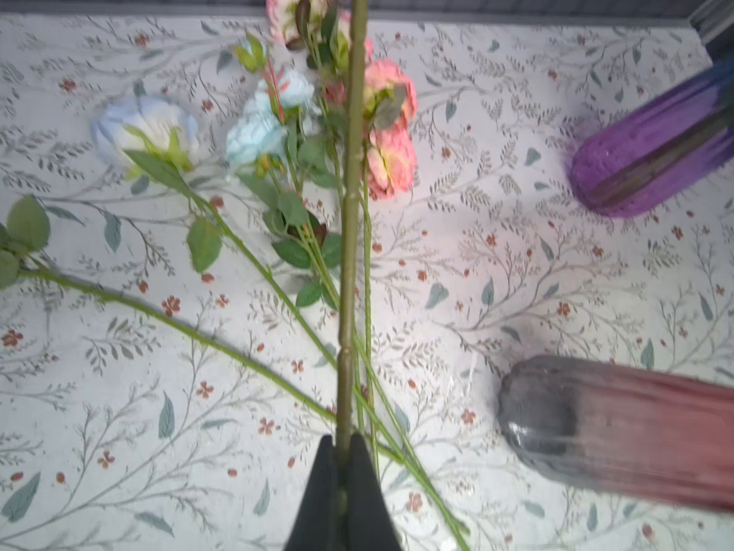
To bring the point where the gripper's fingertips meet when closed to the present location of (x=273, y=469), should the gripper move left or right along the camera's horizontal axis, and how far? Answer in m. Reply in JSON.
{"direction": "left", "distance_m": 0.073}

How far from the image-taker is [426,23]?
0.439 meters

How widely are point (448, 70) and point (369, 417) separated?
1.368ft

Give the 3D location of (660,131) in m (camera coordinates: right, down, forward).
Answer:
(0.283, -0.131, 0.328)

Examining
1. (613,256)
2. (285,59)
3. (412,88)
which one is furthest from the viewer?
(613,256)

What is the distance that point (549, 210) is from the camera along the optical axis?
1.313 feet

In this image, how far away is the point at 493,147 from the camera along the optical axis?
0.407 m

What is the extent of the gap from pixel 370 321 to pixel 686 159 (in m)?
0.342

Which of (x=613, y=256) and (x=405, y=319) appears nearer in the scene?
(x=405, y=319)

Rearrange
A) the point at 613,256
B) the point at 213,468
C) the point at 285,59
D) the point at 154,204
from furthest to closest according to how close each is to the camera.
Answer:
the point at 613,256 → the point at 285,59 → the point at 154,204 → the point at 213,468

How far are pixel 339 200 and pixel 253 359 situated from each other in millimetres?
177

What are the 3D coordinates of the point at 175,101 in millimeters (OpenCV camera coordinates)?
(-214, -181, 326)

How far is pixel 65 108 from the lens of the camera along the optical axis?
296 mm

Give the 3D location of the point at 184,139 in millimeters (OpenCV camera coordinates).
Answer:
(-180, -124, 287)

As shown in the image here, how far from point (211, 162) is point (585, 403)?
38.8cm

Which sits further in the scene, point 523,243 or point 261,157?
point 523,243

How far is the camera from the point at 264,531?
0.248 m

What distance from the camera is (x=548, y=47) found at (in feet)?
1.568

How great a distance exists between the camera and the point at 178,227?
0.960ft

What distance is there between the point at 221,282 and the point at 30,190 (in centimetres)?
20.2

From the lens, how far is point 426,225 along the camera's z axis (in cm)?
35.7

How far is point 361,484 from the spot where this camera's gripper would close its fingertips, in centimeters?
2.3

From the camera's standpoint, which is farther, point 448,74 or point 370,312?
point 448,74

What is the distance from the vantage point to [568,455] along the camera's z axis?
246mm

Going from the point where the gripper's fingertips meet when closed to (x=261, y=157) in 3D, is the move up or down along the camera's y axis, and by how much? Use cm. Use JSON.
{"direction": "up", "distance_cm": 15.2}

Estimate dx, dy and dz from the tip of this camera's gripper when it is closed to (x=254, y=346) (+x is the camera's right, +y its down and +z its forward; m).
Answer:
(-0.098, 0.012, 0.188)

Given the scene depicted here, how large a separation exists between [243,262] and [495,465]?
30.5 centimetres
